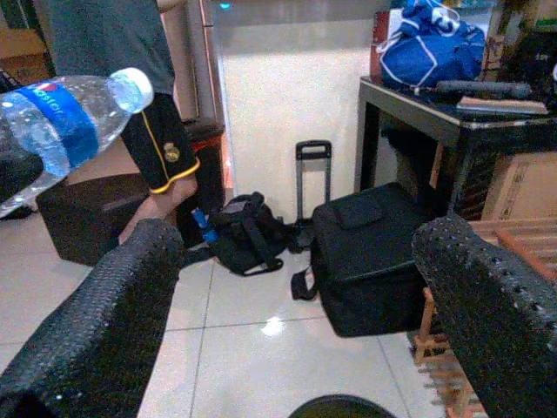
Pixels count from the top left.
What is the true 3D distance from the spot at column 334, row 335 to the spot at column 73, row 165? 96.4cm.
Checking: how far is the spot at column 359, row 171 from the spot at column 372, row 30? 50.6cm.
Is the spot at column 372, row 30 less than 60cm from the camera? No.
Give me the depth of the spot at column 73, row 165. 20.5cm.
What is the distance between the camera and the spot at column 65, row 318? 6.0cm.
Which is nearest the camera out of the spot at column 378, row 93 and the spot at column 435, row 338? The spot at column 435, row 338.
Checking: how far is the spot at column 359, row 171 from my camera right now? 139.8cm.
